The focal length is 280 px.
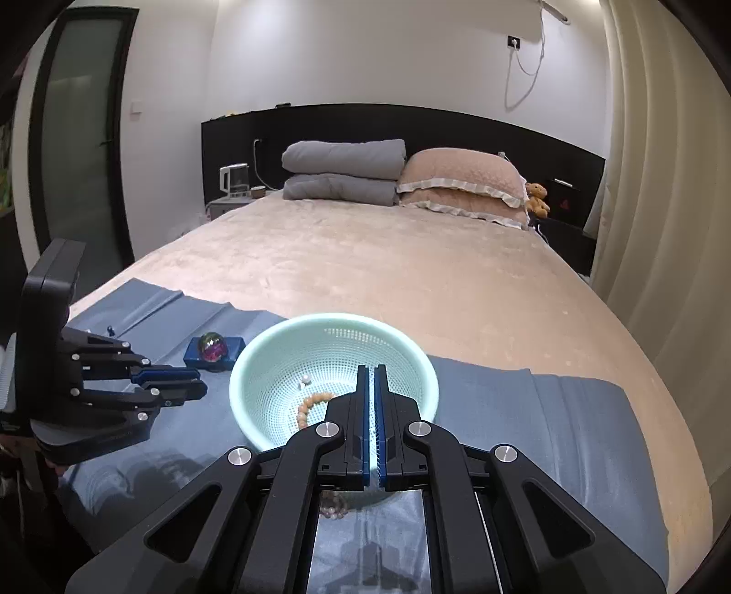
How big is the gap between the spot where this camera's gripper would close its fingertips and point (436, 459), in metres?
0.068

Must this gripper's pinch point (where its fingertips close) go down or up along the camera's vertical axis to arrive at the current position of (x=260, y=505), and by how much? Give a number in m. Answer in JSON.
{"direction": "down", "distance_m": 0.018}

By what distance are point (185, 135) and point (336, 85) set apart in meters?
1.157

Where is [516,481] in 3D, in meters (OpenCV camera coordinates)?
(0.038, 0.044, 0.052)

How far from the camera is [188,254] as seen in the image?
70.3 cm

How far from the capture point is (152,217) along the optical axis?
145.4 cm

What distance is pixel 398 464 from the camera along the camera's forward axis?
67mm

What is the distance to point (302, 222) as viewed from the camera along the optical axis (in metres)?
0.961

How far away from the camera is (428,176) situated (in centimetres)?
123.9

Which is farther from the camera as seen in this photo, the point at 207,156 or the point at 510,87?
the point at 207,156

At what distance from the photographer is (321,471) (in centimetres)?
6.5

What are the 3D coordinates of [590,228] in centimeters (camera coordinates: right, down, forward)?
(140.7, -46.5, 127.7)

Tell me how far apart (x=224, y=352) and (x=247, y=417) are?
0.512ft

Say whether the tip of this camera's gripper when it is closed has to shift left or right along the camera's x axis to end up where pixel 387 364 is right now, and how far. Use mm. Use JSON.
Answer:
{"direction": "right", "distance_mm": 28}

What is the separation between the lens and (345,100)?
1.422 metres

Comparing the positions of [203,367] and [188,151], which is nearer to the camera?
[203,367]

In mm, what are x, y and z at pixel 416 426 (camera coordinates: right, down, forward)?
(16, 37, 78)

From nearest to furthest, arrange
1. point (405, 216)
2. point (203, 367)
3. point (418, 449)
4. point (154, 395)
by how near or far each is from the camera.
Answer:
1. point (418, 449)
2. point (154, 395)
3. point (203, 367)
4. point (405, 216)

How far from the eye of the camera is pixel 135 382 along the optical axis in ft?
0.470

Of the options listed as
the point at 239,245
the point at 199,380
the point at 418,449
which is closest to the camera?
the point at 418,449

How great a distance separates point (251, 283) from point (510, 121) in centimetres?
169.8

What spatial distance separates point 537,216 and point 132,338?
1740mm

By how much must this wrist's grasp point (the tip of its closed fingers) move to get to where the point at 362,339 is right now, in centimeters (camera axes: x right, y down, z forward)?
(-0.2, 0.7, 21.1)

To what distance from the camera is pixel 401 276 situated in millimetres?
628

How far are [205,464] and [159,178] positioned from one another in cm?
199.7

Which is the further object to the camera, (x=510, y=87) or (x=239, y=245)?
(x=510, y=87)

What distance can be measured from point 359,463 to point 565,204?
6.283 feet
